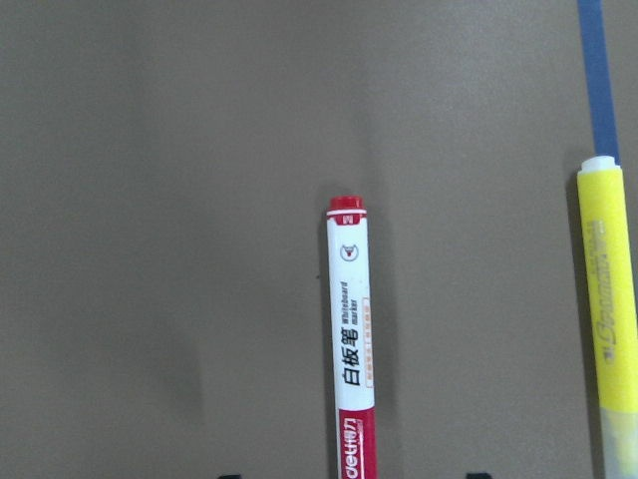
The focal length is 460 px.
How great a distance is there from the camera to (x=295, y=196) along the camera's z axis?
189 mm

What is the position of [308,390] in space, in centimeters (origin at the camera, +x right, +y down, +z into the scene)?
(-0.4, 6.0, 18.5)

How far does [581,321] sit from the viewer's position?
18.7 centimetres

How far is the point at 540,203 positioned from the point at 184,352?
0.156 meters

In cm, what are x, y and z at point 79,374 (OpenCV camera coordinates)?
(-9.6, 5.3, 18.5)

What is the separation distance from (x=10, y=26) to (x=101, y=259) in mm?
104

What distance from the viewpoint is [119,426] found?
0.604 ft

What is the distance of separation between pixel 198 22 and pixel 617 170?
175 mm

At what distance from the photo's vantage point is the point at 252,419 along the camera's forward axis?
185 mm

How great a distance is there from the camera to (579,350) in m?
0.186

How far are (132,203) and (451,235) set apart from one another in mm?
130

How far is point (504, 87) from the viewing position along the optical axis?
0.190 metres

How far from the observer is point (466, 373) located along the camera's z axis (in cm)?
18.6

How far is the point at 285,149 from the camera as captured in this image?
189mm

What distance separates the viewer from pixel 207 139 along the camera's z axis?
0.189 meters

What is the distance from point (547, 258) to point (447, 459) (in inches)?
3.55

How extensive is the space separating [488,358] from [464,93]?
0.108 metres

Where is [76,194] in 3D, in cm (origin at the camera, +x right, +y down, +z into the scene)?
(-9.9, -1.9, 18.8)
